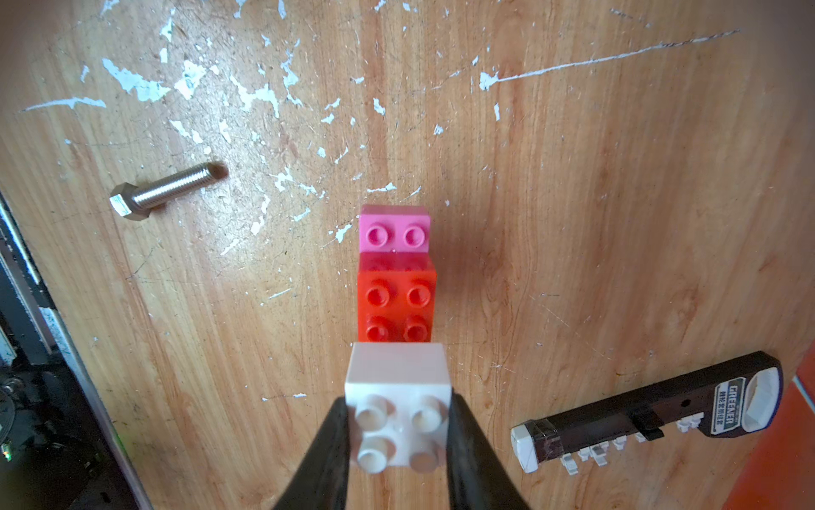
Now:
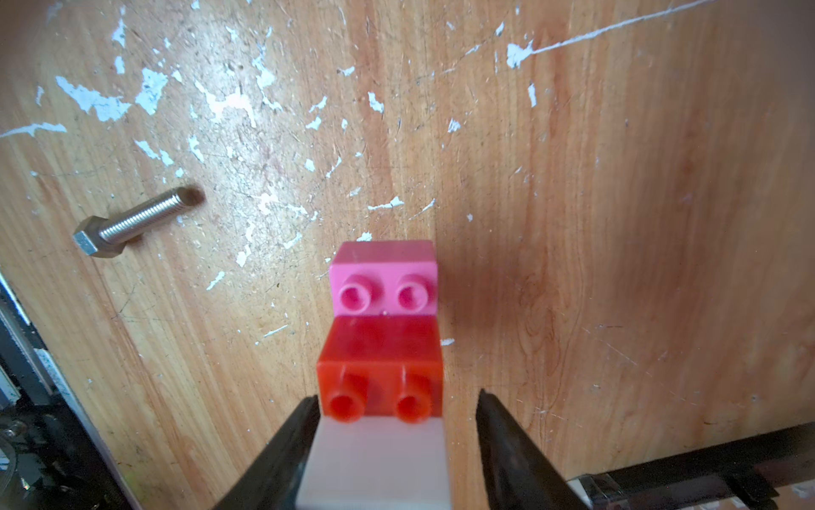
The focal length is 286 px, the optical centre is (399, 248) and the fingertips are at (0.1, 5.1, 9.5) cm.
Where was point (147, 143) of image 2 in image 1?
[181, 123]
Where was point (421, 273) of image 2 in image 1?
[420, 222]
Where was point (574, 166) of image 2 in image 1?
[526, 168]
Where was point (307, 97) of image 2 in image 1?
[324, 97]
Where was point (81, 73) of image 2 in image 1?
[127, 59]
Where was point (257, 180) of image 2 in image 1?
[275, 162]
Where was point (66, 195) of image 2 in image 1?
[97, 163]
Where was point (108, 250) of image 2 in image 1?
[139, 213]
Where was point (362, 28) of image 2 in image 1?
[372, 48]
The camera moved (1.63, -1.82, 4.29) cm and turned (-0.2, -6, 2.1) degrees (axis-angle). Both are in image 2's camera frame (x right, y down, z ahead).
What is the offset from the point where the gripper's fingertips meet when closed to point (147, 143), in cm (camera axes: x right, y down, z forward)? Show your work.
Match in image 1: (181, 123)
Lens distortion: small
Corrected for the turn = (181, 123) rotated by (0.2, 6, -2.1) degrees = (221, 138)
Shift in x = 221 - 147 = 74 px
Pixels from centre = 221 - 399 = -178 px
Depth = (focal length * move right - pixels from centre * move ahead) / shift = (286 * 1.63 - (-178) * 4.29) / 74 = (466.18 - (-763.62)) / 74 = 1229.8 / 74 = 16.6 cm
Right of the camera: about -14.6 cm
Down from the camera: about -5.7 cm
Offset = (right, down, depth) - fingertips = (-14.6, -5.7, 16.6) - (0.1, 5.1, 9.5) = (-14.7, -10.8, 7.1) cm
Between the fingers? no
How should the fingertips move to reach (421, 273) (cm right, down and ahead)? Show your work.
Match in image 1: (420, 222)
Lens distortion: small, but non-square pixels can throw off triangulation
Depth by eye: about 8.4 cm
Right of the camera = (x - centre x) * depth / focal length = (421 - 399) * 8.4 / 286 = 0.6 cm
Down from the camera = (y - centre y) * depth / focal length = (273 - 248) * 8.4 / 286 = 0.7 cm
Offset = (right, down, depth) - fingertips = (0.6, 0.7, 8.4) - (0.1, 5.1, 9.5) = (0.5, -4.4, -1.1) cm
Between the fingers? no
